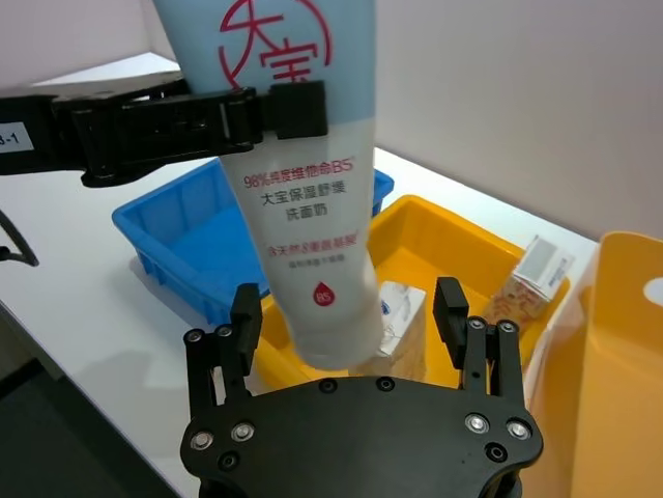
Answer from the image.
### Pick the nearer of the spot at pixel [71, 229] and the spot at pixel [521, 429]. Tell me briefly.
the spot at pixel [521, 429]

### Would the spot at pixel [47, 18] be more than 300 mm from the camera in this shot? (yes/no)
yes

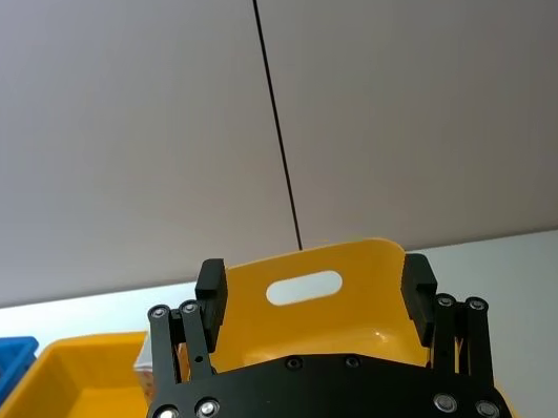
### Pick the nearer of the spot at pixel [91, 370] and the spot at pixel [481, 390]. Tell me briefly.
the spot at pixel [481, 390]

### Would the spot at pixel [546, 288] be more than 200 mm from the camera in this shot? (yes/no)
yes

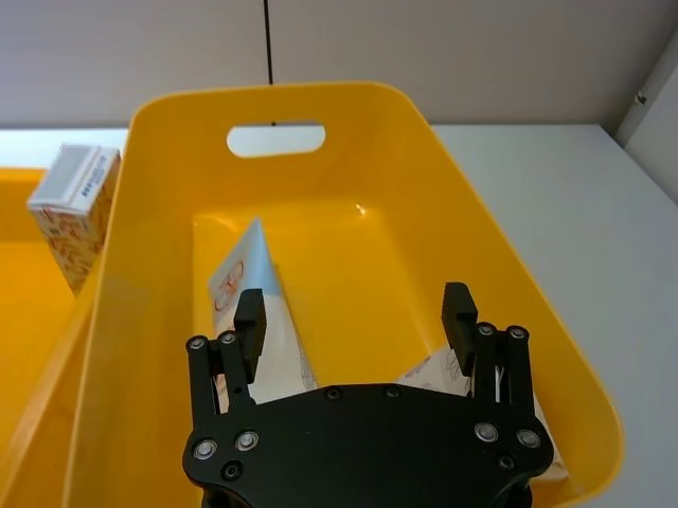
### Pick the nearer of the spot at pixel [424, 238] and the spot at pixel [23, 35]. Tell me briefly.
the spot at pixel [424, 238]

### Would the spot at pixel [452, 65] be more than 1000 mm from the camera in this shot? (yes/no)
no

